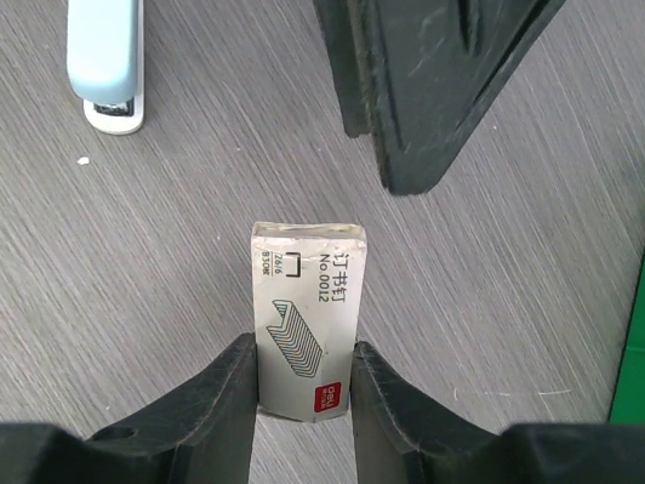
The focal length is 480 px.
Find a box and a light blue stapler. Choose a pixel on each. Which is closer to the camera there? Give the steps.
Box: pixel (308, 266), depth ~ 12.2 cm
Light blue stapler: pixel (104, 27), depth ~ 20.6 cm
Depths: 12.2 < 20.6
Answer: box
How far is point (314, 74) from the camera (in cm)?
28.7
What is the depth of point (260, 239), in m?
0.122
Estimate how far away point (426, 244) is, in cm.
30.9
